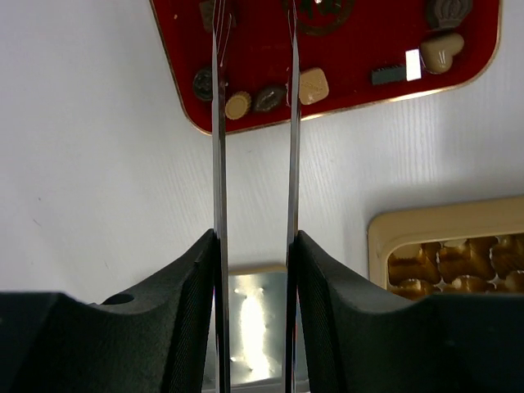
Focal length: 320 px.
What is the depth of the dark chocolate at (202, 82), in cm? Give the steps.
Actual size ≈ 2.3 cm
Edges: (202, 69), (202, 100)
Size in the image = 100 - 69 = 31 px
Distance = focal length · actual size / size in the image = 320 · 2.3 / 31 = 23.7 cm
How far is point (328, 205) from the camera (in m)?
0.30
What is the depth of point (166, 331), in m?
0.06
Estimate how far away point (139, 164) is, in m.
0.30
